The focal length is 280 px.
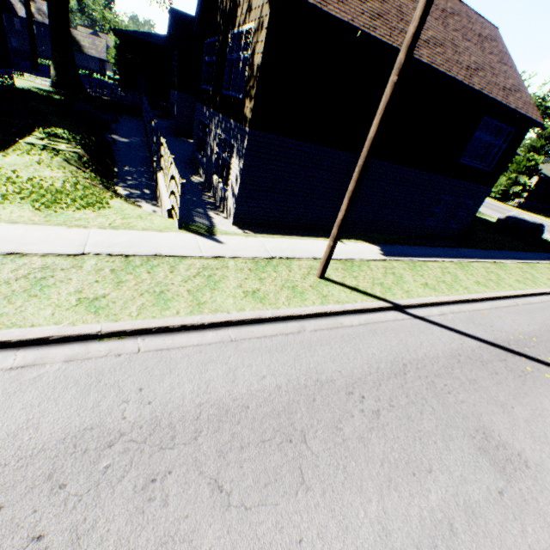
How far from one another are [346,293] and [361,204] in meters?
7.90

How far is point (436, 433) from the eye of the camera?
3.87 metres

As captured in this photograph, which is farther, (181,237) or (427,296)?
(427,296)

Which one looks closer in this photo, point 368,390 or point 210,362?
point 210,362

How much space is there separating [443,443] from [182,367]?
3728 mm

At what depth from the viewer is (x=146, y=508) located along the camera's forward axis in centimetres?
246

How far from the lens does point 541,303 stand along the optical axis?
364 inches

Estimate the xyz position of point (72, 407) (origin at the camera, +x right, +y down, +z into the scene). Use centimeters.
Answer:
(-222, 146, 301)

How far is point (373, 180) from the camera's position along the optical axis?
487 inches

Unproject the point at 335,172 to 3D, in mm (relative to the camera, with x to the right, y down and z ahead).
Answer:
(2511, -4257, 11398)

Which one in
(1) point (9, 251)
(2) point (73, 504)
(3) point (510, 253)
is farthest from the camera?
(3) point (510, 253)

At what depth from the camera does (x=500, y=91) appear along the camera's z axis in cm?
1285

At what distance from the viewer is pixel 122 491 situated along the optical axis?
252cm

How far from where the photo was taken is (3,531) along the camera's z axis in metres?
2.14

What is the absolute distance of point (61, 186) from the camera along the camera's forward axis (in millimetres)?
8008

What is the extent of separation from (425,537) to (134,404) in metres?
3.39

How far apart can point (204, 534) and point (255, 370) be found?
73.7 inches

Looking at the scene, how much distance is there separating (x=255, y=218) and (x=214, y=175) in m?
3.98

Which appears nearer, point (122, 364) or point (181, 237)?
point (122, 364)

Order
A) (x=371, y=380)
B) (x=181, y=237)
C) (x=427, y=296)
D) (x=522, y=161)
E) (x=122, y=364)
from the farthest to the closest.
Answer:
(x=522, y=161), (x=427, y=296), (x=181, y=237), (x=371, y=380), (x=122, y=364)

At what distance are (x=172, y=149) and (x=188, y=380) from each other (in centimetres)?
2056

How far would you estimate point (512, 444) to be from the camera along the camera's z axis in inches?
158

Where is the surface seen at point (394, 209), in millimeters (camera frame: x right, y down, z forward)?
(6072, -3330, 13930)
